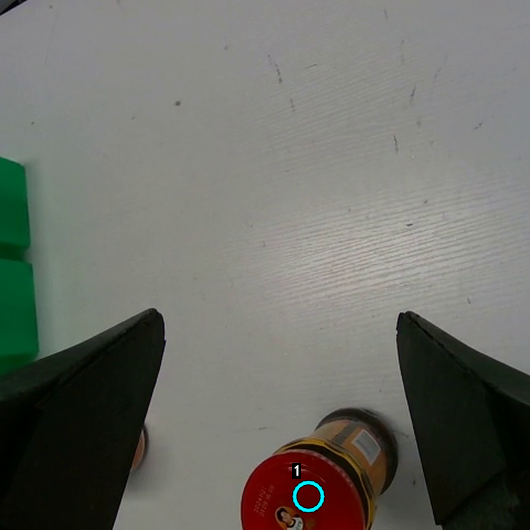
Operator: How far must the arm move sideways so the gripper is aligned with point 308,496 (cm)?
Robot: 1.2 centimetres right.
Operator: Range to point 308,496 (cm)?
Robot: About 21.3 centimetres.
